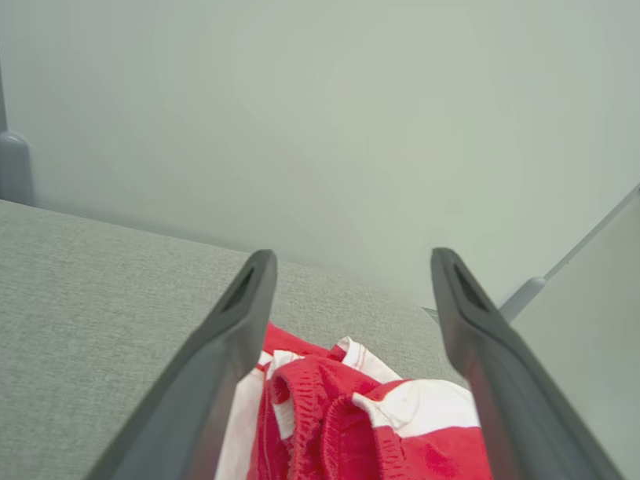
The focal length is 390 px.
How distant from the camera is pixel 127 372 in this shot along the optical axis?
241 mm

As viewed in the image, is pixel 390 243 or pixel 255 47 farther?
pixel 390 243

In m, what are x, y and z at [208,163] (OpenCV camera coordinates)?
(-0.166, -0.114, 0.584)

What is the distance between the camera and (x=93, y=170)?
58.7 cm

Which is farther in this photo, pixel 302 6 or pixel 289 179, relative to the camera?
pixel 289 179

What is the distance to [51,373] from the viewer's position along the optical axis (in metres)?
0.225

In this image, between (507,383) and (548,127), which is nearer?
(507,383)

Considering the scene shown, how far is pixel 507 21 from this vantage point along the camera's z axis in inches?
18.23

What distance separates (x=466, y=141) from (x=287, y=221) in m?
0.315

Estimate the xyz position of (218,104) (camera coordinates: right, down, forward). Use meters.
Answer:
(-0.137, -0.183, 0.526)

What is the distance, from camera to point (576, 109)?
1.784 ft

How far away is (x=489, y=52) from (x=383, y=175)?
22.4cm

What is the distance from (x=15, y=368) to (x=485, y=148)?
0.597 meters

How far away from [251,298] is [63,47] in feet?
1.780

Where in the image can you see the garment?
[377, 434]

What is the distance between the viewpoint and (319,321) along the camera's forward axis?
334 millimetres

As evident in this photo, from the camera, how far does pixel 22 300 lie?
0.249 m

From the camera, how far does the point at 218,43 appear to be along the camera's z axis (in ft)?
1.552
